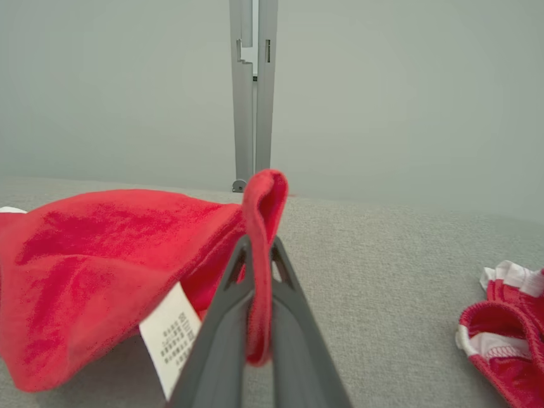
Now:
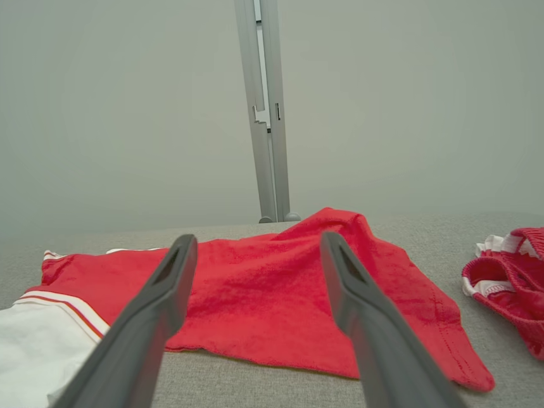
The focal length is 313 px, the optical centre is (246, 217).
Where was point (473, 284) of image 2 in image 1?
[472, 335]
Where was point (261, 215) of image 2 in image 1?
[235, 177]
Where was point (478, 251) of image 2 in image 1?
[485, 278]
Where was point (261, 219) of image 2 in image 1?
[235, 182]
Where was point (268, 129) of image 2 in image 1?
[254, 76]
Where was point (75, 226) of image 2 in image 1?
[24, 161]
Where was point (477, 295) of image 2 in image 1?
[475, 358]
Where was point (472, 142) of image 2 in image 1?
[494, 125]
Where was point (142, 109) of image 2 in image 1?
[101, 26]
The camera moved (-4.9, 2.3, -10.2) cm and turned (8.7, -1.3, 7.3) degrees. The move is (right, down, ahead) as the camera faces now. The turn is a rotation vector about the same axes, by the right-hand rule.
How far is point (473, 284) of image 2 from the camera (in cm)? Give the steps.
Same point in image 1: (472, 335)
Lens distortion: small
Corrected for the turn = (472, 335) rotated by (-8.7, 1.3, -7.3) degrees = (516, 362)
Shift in y = 362 − 284 = 78 px
Pixels from centre = 362 − 217 = 145 px
Depth = (focal length × move down − pixels from centre × move ahead) / shift = (313 × 2.3 − 145 × (-10.2)) / 78 = (719.9 − (-1479)) / 78 = 2198.9 / 78 = 28.2 cm
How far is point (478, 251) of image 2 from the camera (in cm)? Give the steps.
Same point in image 1: (485, 278)
Lens distortion: small
Corrected for the turn = (485, 278) rotated by (-8.7, 1.3, -7.3) degrees = (514, 297)
Shift in y = 297 − 251 = 46 px
Pixels from centre = 297 − 217 = 80 px
Depth = (focal length × move down − pixels from centre × move ahead) / shift = (313 × 2.3 − 80 × (-10.2)) / 46 = (719.9 − (-816)) / 46 = 1535.9 / 46 = 33.4 cm
